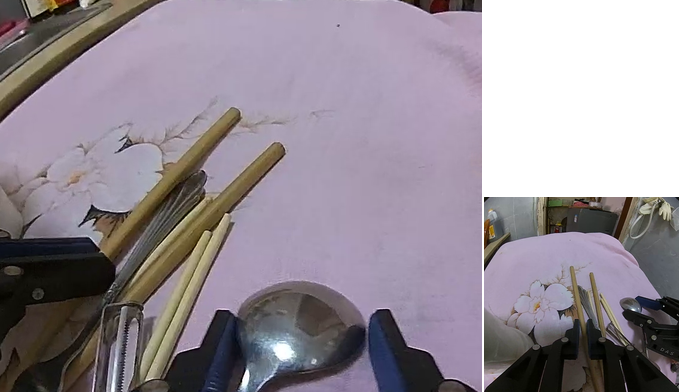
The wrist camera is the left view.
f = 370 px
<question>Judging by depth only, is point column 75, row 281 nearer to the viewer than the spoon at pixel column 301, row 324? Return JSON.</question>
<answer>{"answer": false}</answer>
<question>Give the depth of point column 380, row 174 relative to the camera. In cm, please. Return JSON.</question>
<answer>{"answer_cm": 16.2}</answer>
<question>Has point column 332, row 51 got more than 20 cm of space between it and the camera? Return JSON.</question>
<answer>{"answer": true}</answer>
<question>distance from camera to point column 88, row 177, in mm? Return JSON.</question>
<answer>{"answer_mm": 207}</answer>
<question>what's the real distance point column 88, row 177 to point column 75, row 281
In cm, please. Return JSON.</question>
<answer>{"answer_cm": 8.4}</answer>
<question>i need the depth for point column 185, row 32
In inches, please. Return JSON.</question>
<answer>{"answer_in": 13.3}</answer>
